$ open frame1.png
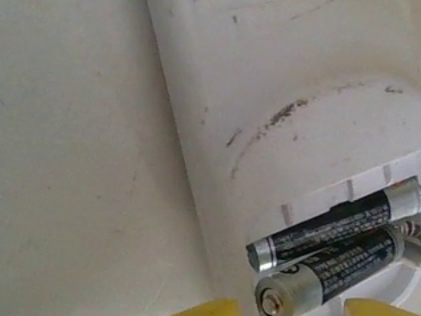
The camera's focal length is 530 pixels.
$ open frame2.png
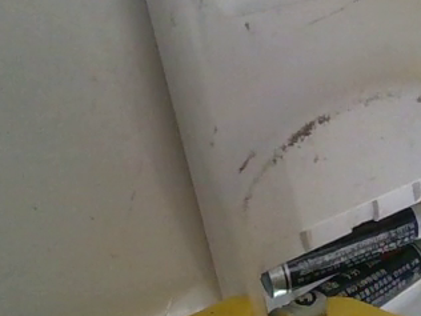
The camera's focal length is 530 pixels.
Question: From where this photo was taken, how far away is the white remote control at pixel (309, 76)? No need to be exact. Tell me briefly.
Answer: 84mm, roughly.

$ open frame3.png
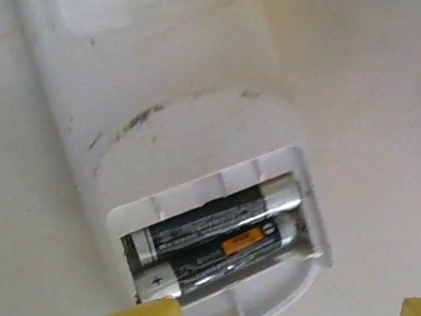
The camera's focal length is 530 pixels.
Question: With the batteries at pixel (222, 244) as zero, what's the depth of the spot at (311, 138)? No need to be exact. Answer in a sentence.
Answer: The spot at (311, 138) is 25mm farther back.

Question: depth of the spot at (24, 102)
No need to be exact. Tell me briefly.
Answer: Approximately 127mm.

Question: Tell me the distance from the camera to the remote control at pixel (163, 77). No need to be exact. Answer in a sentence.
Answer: It's 119mm away.

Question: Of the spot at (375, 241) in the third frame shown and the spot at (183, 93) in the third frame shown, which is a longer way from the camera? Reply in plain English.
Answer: The spot at (375, 241) in the third frame shown, I'd say.

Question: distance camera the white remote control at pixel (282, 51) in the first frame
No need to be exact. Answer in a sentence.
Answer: That's 96mm.

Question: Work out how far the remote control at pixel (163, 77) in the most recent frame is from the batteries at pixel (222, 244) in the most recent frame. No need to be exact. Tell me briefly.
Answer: About 41mm, straight-line.

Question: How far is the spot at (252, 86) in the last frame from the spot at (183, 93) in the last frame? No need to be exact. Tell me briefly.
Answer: Roughly 18mm in a straight line.

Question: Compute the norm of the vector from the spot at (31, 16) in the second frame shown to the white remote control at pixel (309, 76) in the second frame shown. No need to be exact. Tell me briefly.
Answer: 45mm

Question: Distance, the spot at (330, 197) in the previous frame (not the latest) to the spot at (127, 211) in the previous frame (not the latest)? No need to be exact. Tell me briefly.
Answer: ~37mm

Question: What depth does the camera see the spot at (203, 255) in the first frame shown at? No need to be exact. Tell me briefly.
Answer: Somewhere near 118mm.

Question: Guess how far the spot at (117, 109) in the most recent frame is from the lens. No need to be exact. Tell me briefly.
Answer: Around 116mm.

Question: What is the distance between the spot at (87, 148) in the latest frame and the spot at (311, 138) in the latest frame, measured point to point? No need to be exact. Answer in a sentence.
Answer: The distance is about 66mm.

